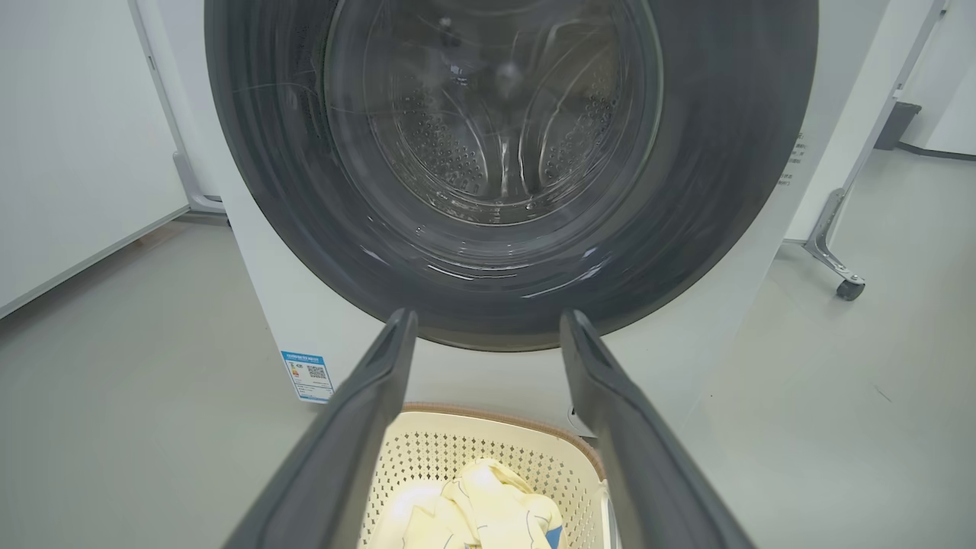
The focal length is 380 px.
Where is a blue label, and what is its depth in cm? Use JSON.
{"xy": [307, 373], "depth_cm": 54.7}
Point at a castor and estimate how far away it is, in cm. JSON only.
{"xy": [852, 291], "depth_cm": 90.0}
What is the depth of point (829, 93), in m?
0.279
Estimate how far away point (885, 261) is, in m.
1.078
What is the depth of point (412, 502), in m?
0.475
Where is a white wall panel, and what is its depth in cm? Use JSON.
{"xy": [69, 152], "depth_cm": 77.8}
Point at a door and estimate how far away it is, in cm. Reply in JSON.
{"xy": [725, 152], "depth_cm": 28.8}
